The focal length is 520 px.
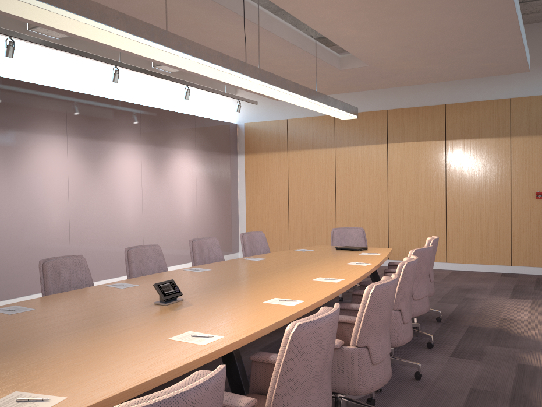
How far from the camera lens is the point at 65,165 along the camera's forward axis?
759cm

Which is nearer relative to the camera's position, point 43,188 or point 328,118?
point 43,188

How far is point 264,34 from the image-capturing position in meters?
5.29

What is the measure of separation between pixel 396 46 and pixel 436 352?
10.9 ft

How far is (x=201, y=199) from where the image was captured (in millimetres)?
10507

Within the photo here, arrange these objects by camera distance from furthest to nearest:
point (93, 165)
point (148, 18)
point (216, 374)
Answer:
point (93, 165) > point (148, 18) > point (216, 374)

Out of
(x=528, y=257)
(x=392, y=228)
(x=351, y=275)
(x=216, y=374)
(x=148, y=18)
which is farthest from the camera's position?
(x=392, y=228)

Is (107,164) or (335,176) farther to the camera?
(335,176)

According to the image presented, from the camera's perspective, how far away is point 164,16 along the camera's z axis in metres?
4.71

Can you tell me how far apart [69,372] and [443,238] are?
27.8ft

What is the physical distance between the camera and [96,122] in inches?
319

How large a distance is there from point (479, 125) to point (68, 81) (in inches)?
275

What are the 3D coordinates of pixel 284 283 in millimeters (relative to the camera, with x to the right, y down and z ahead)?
(112, 638, 4141)

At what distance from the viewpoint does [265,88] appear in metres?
4.60

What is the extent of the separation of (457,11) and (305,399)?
3951 mm

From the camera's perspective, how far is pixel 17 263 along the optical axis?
22.6ft

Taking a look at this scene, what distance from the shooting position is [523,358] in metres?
4.50

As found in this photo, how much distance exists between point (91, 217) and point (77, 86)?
2102 millimetres

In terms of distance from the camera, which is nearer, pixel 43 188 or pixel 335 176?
pixel 43 188

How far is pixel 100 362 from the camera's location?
2.25 meters

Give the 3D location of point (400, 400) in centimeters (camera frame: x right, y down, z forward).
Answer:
(91, 139, 363)

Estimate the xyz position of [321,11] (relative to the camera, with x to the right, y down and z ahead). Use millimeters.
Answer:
(451, -1724, 4667)

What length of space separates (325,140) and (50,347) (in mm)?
8685
